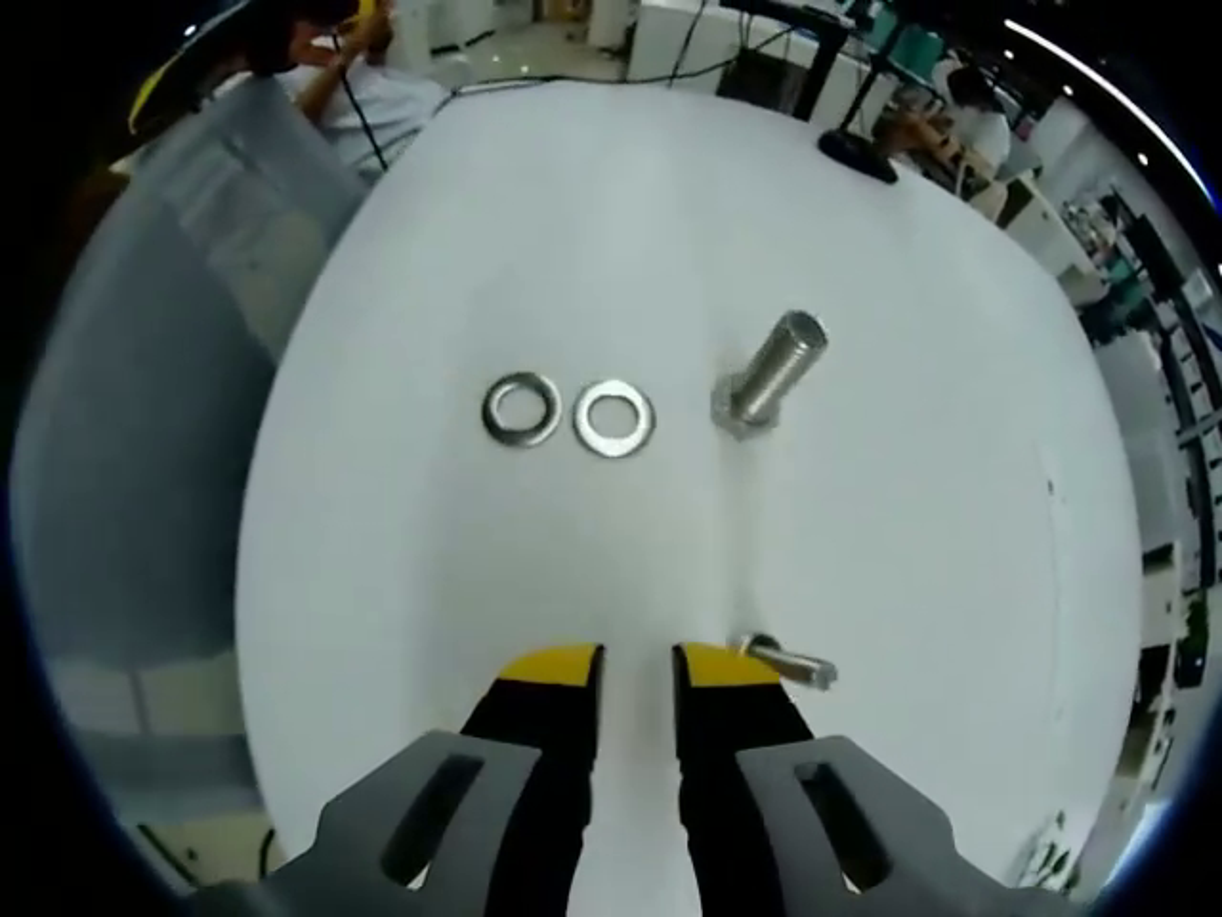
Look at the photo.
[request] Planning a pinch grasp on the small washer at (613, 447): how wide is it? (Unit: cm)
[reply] Looks like 3.5 centimetres.
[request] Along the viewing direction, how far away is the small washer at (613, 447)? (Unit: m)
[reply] The depth is 0.170 metres.
